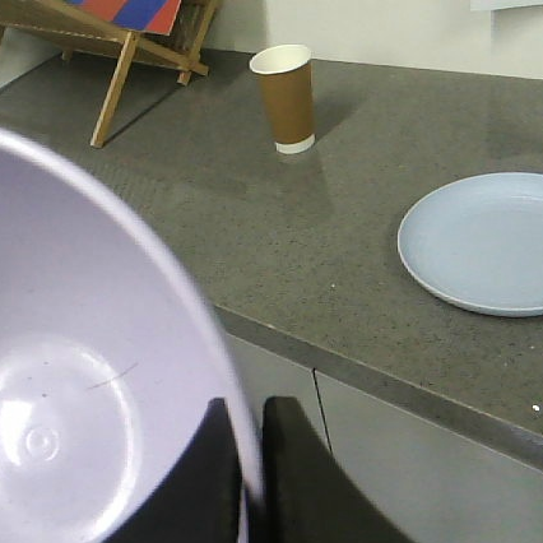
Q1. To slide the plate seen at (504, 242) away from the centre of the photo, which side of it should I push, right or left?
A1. left

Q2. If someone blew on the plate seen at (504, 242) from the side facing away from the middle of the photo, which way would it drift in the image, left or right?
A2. left

